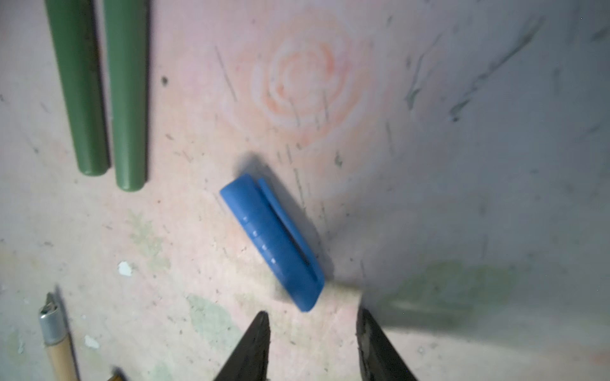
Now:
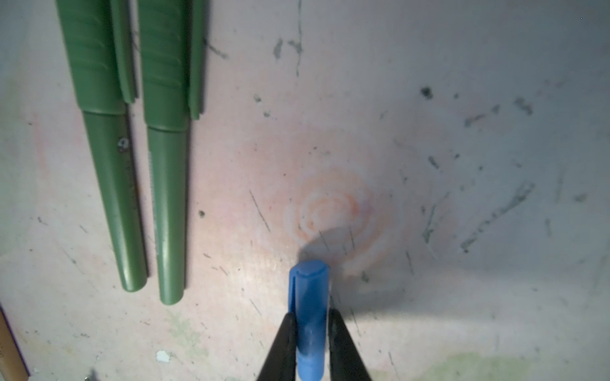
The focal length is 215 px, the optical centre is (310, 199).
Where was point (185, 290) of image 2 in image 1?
[146, 184]
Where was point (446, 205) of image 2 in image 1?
[435, 54]
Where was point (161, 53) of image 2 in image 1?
out of view
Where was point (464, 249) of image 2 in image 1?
[453, 116]
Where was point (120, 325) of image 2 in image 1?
[82, 230]
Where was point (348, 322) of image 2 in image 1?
[318, 221]
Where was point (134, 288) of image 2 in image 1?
[92, 172]
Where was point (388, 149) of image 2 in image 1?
out of view
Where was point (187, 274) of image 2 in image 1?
[149, 163]
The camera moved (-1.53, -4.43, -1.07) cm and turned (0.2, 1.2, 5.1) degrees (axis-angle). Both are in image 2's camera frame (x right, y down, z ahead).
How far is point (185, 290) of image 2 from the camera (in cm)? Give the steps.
Match in image 1: (146, 184)
Lens distortion: small
Without the rotation = (146, 184) rotated by (-0.2, -1.2, -5.1) degrees = (138, 200)
Shift in y = 200 - 290 = -90 px
Pixels from centre = 200 - 199 = 1 px
Depth = (focal length * move down - pixels from centre * move ahead) / shift = (215 * (-4.43) - 1 * (-1.07)) / (-90) = (-952.45 - (-1.07)) / (-90) = -951.38 / (-90) = 10.6 cm
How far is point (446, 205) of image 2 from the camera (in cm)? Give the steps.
Match in image 1: (435, 54)
Lens distortion: small, but non-square pixels can throw off triangulation
Depth ≈ 7.4 cm
